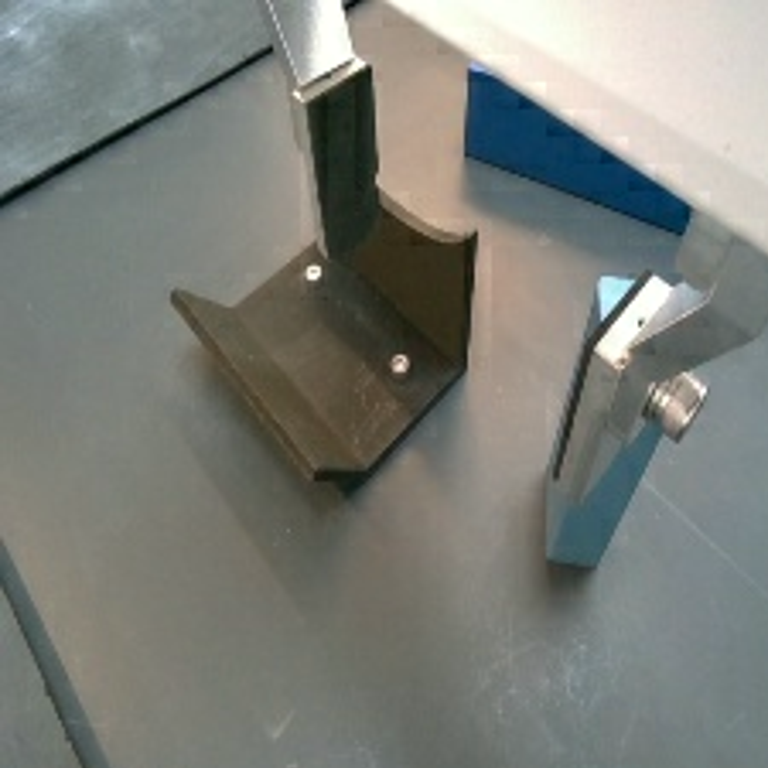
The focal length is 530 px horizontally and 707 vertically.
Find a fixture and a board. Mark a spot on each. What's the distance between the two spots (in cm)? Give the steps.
Fixture: pixel (336, 343), depth ≈ 30.3 cm
Board: pixel (564, 145), depth ≈ 35.4 cm
Gap across the image ≈ 17.9 cm
Depth gap = 35.4 − 30.3 = 5.1 cm
Straight-line distance = √(gap across the image² + depth gap²) = √(17.9² + 5.1²) = 18.6 cm
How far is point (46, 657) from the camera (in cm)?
23.3
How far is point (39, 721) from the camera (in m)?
0.21
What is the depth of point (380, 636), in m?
0.24
